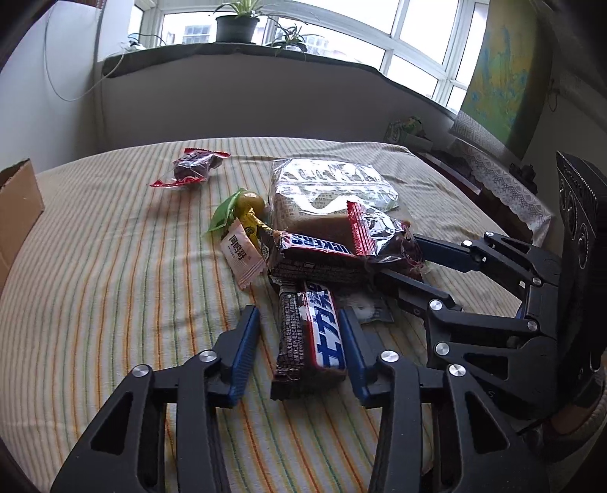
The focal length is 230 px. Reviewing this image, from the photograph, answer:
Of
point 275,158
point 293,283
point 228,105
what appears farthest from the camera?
point 228,105

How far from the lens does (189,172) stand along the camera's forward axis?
174mm

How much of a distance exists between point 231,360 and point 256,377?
0.101ft

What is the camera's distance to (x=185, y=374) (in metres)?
0.06

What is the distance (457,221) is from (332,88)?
2.104 feet

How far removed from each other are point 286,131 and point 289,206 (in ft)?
2.20

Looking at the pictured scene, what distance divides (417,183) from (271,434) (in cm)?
36.4

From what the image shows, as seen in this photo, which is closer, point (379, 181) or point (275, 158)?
point (379, 181)

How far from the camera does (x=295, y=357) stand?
3.33 inches

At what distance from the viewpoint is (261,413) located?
84 millimetres

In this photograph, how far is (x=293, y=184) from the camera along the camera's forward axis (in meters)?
0.16

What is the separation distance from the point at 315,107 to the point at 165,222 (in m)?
0.71

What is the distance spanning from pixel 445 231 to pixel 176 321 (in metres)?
0.27

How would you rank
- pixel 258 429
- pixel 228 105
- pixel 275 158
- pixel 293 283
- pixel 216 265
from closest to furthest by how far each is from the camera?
pixel 258 429, pixel 293 283, pixel 216 265, pixel 275 158, pixel 228 105

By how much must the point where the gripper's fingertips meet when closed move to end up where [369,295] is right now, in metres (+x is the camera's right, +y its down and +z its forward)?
(0.043, -0.008, 0.007)

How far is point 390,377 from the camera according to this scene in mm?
65

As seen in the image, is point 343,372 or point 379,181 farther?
point 379,181

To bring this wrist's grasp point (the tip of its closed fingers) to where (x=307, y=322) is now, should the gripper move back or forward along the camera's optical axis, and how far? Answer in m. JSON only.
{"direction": "back", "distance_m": 0.035}

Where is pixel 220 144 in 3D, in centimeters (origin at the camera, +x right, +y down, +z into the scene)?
(-10.6, -14.4, 27.5)

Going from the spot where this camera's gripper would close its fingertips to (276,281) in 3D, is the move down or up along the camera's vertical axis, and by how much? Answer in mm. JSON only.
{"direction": "up", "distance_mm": 20}

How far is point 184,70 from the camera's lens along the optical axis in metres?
0.45

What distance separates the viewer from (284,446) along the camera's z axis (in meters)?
0.07

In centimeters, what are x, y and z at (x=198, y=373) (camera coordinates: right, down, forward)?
(-3.3, 4.0, 6.4)

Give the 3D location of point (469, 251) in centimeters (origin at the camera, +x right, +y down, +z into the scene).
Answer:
(11.5, -0.1, 12.7)

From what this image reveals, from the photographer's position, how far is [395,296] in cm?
12.8

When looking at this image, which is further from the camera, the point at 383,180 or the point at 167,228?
the point at 383,180

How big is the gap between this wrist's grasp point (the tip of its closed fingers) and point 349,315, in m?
0.04
